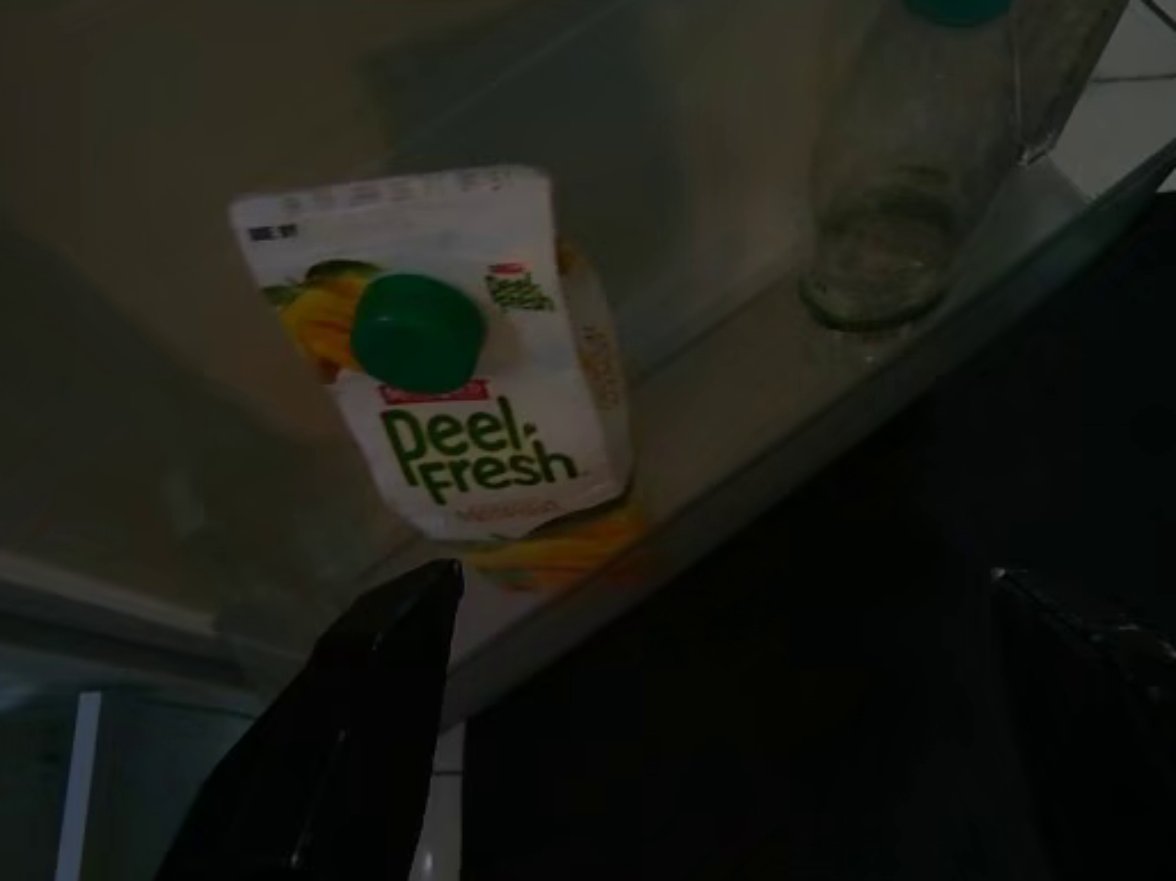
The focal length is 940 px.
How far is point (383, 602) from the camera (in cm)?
9.7
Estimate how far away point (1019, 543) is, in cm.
42.7
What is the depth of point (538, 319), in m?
0.156
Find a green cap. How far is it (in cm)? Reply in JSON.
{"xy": [417, 337], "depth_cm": 14.8}
